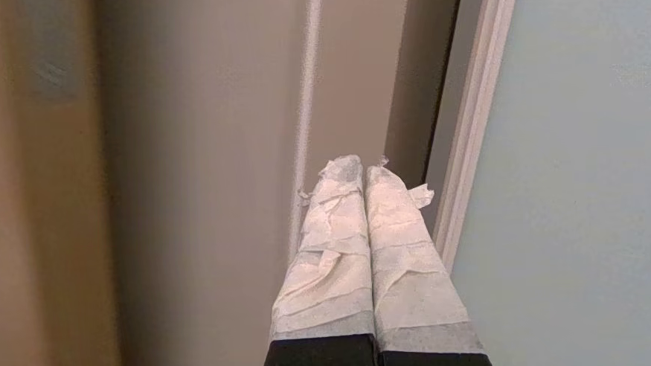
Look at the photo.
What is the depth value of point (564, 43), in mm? It's roughly 383 millimeters from the lens.
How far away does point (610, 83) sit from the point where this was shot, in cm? Close to 38.5 centimeters.
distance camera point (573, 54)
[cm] 38.5 centimeters or so.
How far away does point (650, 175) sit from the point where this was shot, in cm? 40.4 centimeters from the camera.
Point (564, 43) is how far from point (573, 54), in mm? I get 11 millimeters.
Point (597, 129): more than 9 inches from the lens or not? Yep
